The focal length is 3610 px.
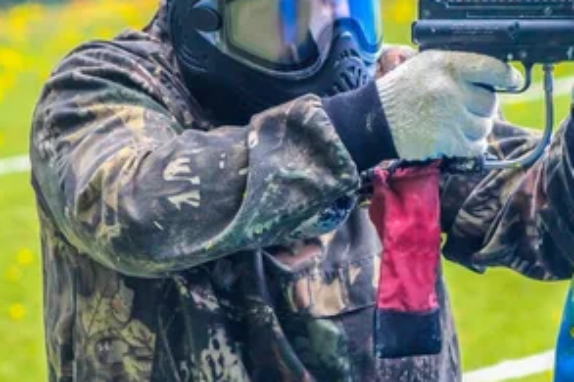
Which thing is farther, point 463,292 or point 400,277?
point 463,292

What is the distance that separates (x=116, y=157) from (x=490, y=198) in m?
1.26

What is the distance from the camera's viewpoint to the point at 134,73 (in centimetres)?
603

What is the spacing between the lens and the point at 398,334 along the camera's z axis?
19.5ft

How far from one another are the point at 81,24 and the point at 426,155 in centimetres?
2339

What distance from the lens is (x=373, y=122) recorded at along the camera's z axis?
5.48m

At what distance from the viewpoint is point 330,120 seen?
18.0 feet

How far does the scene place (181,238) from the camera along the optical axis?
5526 millimetres

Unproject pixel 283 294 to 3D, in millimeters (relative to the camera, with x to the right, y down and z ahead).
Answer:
(-7, 176, 6129)

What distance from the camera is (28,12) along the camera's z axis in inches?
1192

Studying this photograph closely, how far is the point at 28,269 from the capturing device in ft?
51.3

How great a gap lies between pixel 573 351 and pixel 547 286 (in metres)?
9.05

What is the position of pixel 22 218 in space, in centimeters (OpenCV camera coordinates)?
(-127, 13, 1730)

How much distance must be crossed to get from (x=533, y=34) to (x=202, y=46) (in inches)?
26.1

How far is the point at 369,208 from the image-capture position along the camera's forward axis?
20.4ft

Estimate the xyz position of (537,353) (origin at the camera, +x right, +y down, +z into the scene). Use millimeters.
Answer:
(907, 588, 13047)

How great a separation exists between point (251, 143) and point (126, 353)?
69 centimetres

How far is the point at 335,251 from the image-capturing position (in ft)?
20.7

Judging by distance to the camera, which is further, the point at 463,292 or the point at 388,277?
the point at 463,292

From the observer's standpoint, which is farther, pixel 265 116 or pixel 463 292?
pixel 463 292

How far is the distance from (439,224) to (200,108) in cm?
47
